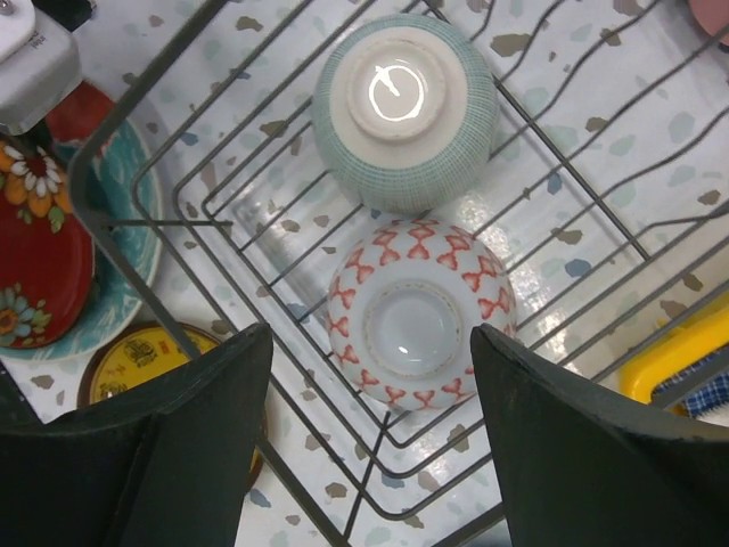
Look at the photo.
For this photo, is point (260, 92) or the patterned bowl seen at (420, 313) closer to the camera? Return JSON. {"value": "patterned bowl seen at (420, 313)"}
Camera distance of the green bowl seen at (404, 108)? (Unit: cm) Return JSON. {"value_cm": 21.7}
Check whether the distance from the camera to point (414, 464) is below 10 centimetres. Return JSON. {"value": false}
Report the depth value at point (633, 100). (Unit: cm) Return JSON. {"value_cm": 27.4}
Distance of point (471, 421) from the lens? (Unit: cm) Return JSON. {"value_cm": 30.7}
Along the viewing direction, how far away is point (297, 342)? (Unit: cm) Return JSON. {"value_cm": 32.0}
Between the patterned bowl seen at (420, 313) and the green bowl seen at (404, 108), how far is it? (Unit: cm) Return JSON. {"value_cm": 10.0}
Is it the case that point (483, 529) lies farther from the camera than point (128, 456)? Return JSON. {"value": true}
